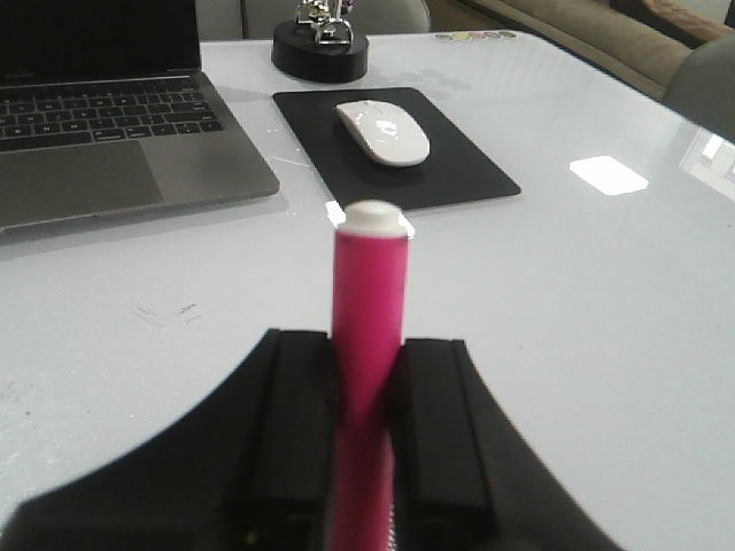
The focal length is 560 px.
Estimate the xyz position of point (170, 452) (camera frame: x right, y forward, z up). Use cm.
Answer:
(-2.6, 7.5, -2.7)

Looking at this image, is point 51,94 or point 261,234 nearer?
point 261,234

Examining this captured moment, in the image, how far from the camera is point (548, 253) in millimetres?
419

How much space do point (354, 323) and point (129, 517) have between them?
52mm

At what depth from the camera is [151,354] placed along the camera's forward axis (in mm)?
297

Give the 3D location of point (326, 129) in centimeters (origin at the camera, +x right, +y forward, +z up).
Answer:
(-3.8, 51.3, 11.0)

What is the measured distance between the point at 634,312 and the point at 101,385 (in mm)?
328

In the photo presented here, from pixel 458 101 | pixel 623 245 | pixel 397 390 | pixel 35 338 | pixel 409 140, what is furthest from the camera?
pixel 458 101

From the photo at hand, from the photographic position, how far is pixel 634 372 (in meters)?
0.339

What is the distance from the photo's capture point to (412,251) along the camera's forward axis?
0.396 m

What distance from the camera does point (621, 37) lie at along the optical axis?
1.143 m

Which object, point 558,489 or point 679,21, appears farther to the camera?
point 679,21

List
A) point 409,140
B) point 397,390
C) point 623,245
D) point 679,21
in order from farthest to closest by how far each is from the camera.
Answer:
point 679,21, point 409,140, point 623,245, point 397,390

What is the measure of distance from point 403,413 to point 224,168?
360mm

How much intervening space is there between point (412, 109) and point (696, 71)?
0.515 m

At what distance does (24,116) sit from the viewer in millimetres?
436

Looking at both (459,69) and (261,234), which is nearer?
(261,234)

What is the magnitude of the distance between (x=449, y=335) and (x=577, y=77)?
52.0 cm

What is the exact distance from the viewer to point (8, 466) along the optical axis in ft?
0.791

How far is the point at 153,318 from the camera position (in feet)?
1.034

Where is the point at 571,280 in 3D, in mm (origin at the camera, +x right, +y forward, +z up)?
(143, 398, -22)

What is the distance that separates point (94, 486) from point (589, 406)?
29.7 cm

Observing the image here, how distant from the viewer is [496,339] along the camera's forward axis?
343mm
